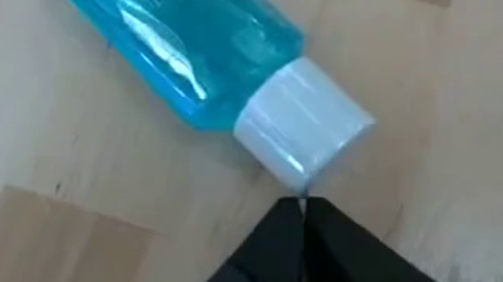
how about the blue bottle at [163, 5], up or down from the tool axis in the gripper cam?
up
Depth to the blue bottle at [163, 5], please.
10.5 cm
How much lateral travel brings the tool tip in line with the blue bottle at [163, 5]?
left by 2.9 cm
